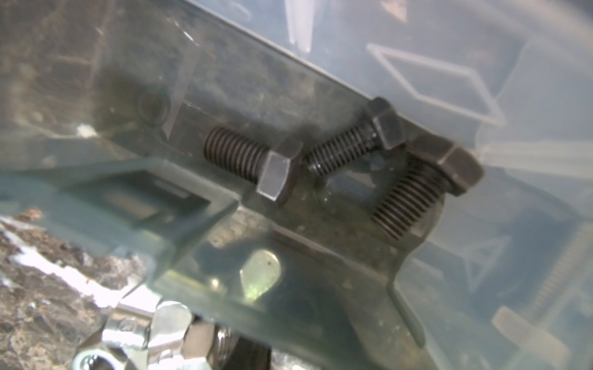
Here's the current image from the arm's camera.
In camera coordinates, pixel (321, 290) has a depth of four inches.
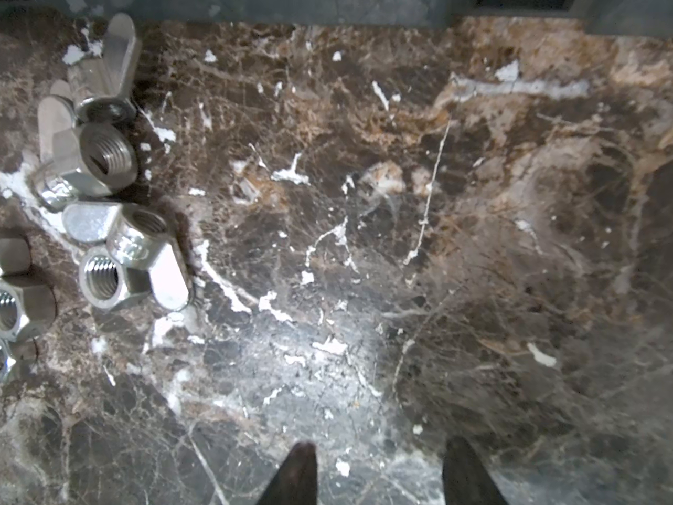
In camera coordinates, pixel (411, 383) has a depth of five inches.
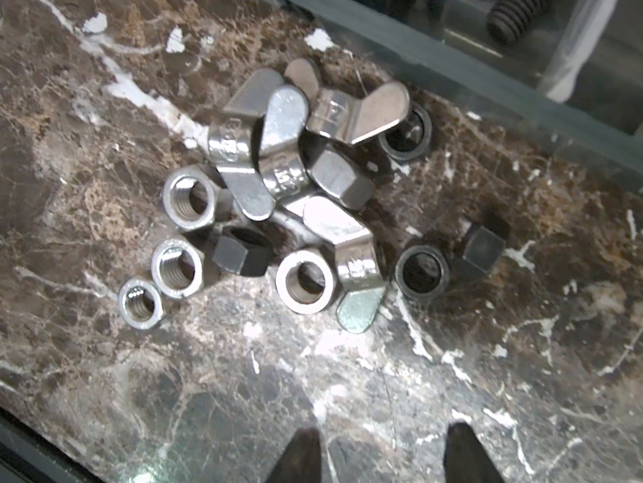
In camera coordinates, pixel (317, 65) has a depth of six inches.
